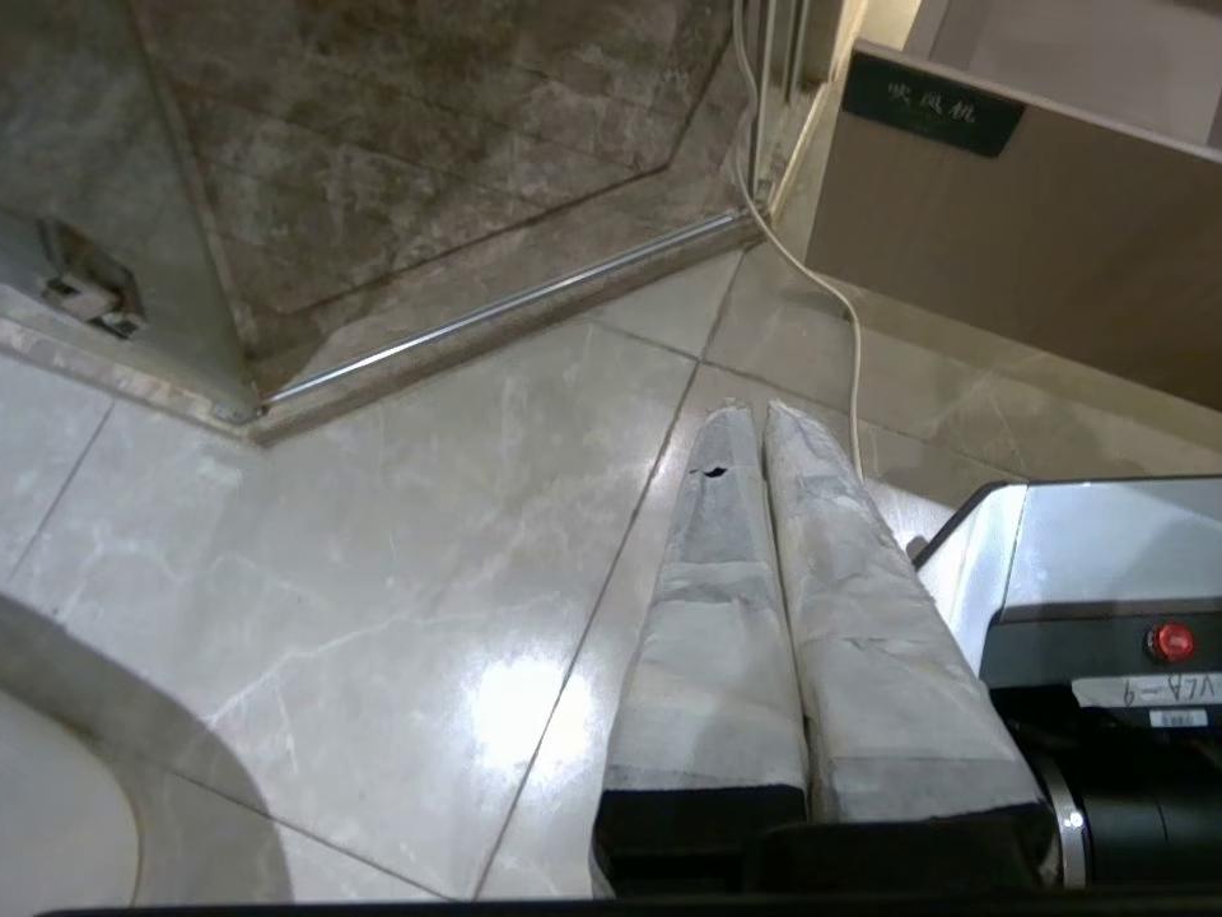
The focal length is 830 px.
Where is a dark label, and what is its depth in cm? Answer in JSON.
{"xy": [896, 97], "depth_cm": 46.7}
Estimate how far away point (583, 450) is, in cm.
83.7
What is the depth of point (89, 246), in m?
0.594
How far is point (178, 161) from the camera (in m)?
0.882
